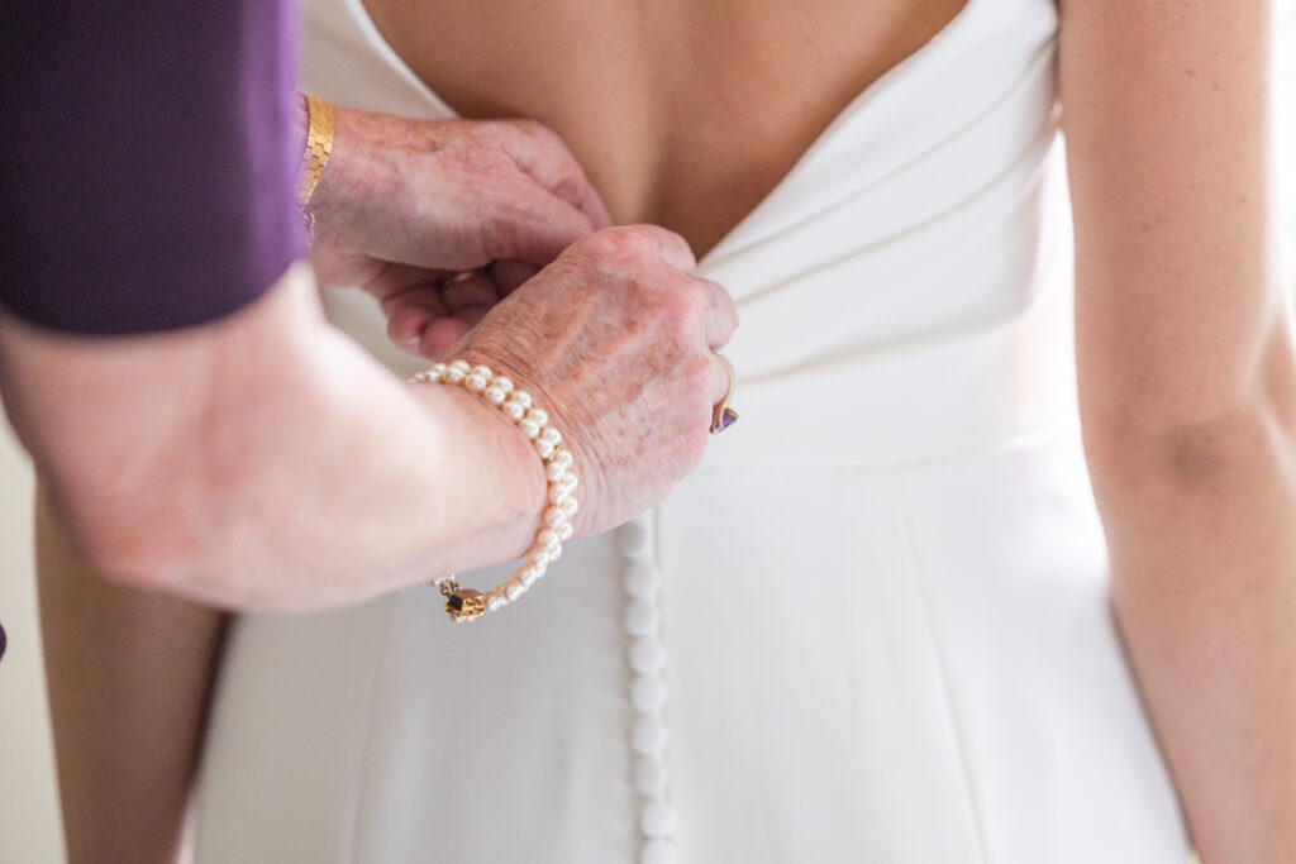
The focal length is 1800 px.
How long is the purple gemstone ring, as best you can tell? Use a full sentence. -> The object referred to as the purple gemstone ring is roughly 0.9 in long.
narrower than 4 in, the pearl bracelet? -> yep
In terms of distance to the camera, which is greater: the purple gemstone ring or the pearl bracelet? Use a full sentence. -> Between the pearl bracelet and the purple gemstone ring, the one that lies farther from the camera is the purple gemstone ring.
